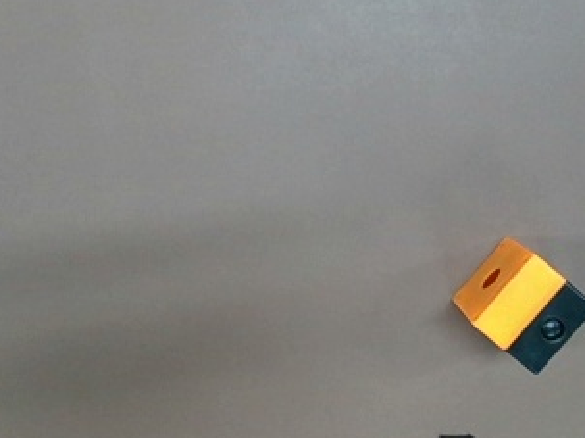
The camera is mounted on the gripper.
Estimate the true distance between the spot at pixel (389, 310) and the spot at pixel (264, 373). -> 122 mm
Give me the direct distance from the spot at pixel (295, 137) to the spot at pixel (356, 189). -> 68 mm
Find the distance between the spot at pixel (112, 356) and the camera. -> 656 mm
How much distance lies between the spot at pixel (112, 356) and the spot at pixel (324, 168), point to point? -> 248 mm
